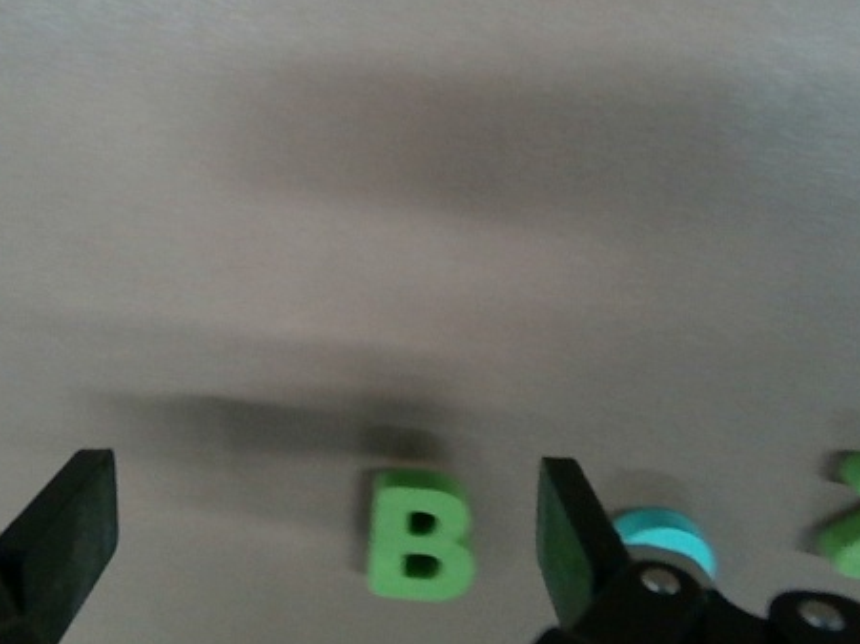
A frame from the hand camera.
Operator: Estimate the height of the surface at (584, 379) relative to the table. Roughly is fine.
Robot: 0 centimeters
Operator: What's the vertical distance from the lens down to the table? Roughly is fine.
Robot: 16 centimeters
